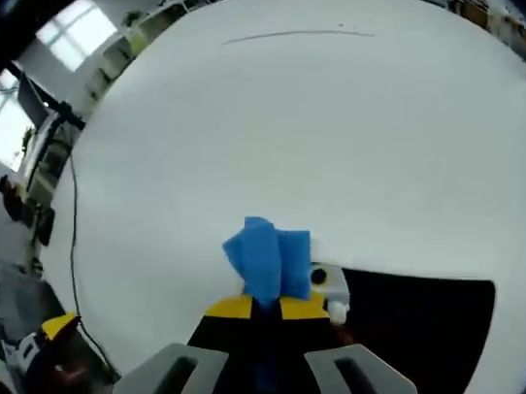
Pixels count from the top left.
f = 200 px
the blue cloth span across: 4.8 centimeters
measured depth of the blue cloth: 10.4 centimeters
